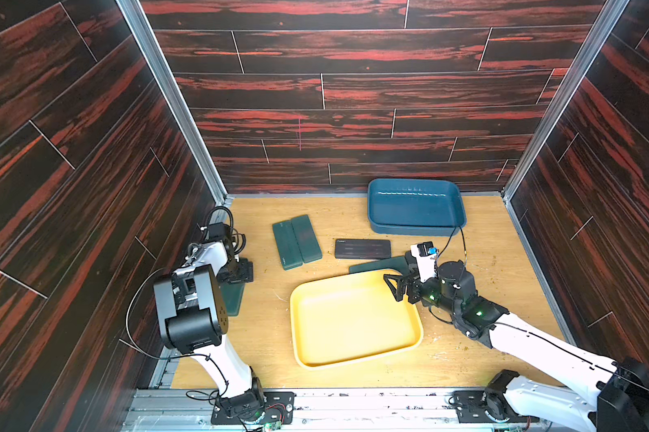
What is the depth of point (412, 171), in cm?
115.2
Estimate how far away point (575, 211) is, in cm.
88.7
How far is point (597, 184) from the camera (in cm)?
80.1
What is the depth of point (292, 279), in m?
0.992
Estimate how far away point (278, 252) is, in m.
1.039
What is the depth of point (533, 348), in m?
0.508
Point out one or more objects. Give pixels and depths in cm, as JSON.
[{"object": "green pencil case", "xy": [310, 251], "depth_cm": 104.9}, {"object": "green pencil case", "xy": [288, 246], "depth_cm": 104.4}, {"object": "teal plastic tray", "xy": [421, 208], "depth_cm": 121.2}]
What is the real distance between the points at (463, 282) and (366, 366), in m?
0.373
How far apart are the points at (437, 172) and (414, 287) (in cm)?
64.0
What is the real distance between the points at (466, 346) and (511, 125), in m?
0.732
